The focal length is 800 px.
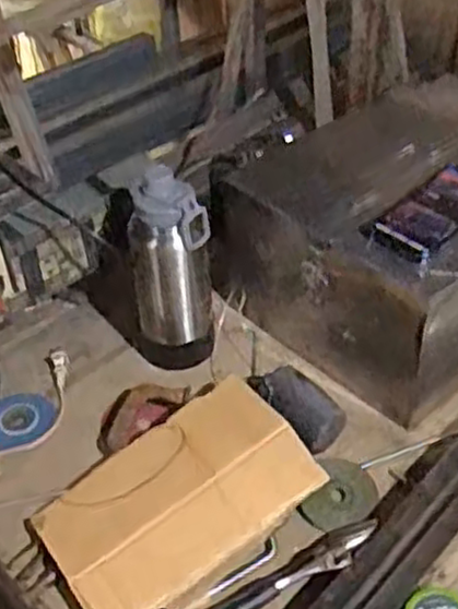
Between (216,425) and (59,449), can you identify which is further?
(59,449)

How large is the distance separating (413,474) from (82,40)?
6.520 feet

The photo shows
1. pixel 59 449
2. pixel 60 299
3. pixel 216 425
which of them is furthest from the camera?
pixel 60 299

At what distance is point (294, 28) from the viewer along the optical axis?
2.245 metres

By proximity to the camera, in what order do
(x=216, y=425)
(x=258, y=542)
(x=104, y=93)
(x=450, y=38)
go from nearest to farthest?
1. (x=258, y=542)
2. (x=216, y=425)
3. (x=104, y=93)
4. (x=450, y=38)

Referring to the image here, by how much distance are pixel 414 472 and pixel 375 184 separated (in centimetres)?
32.1

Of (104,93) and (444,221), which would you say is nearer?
(444,221)

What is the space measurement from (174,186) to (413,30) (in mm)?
1677

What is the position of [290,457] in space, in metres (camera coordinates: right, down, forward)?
(0.063, 0.156, 0.821)

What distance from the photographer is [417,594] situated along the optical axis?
2.433 ft

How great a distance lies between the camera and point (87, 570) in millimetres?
763

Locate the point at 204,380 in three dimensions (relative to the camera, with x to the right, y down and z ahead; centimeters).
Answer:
(-2.9, 9.4, 100.2)

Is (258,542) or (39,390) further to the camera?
(39,390)

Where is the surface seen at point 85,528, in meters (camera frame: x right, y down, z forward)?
(-0.140, 0.220, 0.797)

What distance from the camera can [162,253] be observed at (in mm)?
888

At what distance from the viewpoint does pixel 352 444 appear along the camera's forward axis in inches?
35.48

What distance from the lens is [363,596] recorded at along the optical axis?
2.414 feet

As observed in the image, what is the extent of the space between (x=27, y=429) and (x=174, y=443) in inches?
7.29

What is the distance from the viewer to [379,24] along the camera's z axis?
1.755 meters

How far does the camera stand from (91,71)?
6.062ft

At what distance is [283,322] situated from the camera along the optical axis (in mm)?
1026

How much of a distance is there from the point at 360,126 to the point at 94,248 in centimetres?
36.9

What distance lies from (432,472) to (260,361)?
0.265 m
